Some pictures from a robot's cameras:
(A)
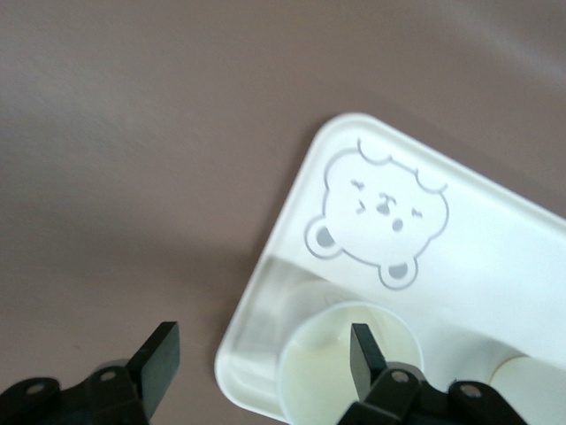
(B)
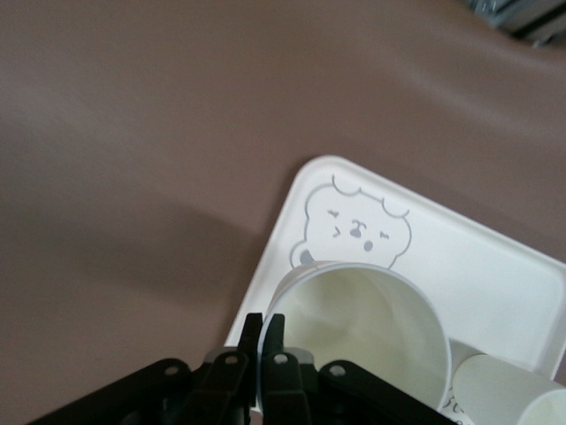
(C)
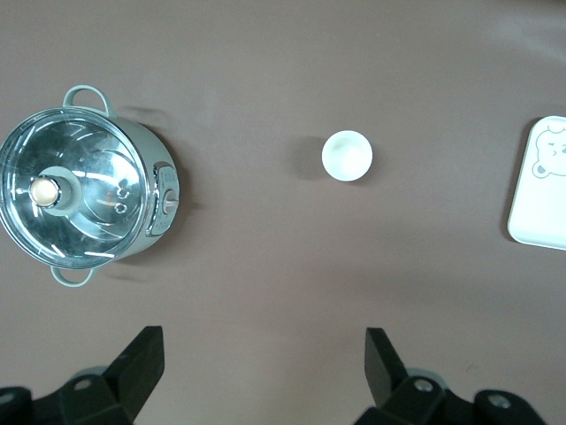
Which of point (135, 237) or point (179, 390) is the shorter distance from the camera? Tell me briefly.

Point (135, 237) sits closer.

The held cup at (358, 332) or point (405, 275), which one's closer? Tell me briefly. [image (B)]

The held cup at (358, 332) is nearer the lens.

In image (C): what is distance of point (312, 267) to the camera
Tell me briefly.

Close to 63.6 cm.

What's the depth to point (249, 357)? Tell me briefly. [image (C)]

About 66.4 cm.

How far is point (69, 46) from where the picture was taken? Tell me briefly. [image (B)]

The depth is 25.9 cm.

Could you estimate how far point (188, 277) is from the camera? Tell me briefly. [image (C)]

Looks like 65.4 cm.

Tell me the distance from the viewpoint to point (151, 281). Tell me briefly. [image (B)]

That's 27.5 cm.

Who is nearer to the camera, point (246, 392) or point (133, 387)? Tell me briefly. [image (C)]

The closer one is point (133, 387).

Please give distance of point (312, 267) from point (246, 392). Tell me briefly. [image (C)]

Approximately 28.4 cm.

